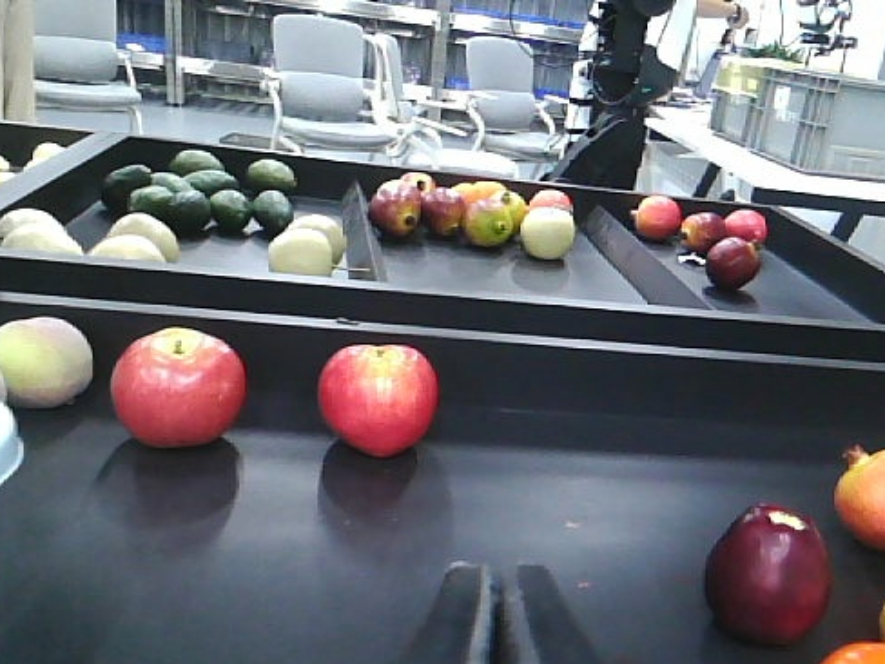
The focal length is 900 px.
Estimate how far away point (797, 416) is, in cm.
90.8
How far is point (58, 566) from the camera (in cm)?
56.5
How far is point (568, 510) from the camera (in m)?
0.71
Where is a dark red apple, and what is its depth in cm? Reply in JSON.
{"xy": [768, 566], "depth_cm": 54.9}
